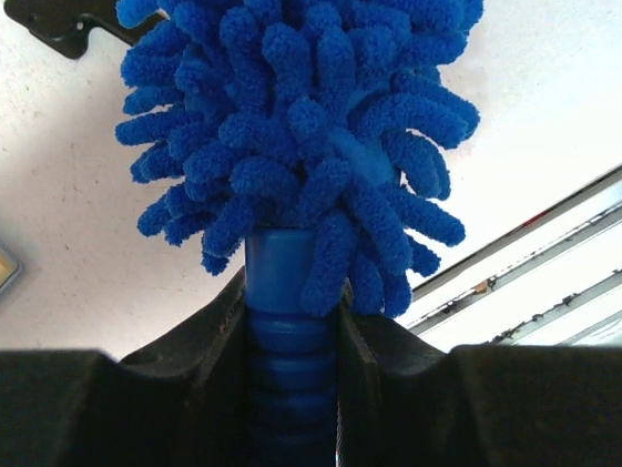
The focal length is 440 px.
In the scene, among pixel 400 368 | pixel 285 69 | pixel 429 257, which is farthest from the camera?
pixel 429 257

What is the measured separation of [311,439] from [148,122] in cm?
8.9

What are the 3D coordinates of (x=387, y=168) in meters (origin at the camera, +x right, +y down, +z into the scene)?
(0.019, -0.016, 0.109)

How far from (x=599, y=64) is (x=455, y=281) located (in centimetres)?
12.5

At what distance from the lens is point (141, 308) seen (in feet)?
0.811

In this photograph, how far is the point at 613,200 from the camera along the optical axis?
22.1cm

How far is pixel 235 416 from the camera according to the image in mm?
92

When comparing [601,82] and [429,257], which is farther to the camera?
[601,82]

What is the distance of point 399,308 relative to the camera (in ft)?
0.371

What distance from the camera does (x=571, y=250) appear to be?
0.225 m

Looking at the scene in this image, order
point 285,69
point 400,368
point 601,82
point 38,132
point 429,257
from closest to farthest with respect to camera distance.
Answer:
1. point 400,368
2. point 285,69
3. point 429,257
4. point 601,82
5. point 38,132

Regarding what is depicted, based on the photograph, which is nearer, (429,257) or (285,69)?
(285,69)

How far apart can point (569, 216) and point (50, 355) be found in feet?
0.800

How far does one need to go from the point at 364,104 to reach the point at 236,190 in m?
0.036

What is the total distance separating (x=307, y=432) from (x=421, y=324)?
0.488ft

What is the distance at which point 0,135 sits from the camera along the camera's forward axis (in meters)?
0.235

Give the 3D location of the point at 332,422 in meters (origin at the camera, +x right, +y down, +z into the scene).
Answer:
(0.005, 0.046, 0.108)

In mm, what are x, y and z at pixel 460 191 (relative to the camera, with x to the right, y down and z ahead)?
(77, -22, 225)

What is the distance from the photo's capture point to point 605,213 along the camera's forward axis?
22.3 centimetres

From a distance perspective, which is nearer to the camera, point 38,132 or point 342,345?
point 342,345

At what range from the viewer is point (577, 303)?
23.1 cm

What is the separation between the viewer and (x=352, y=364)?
88 millimetres
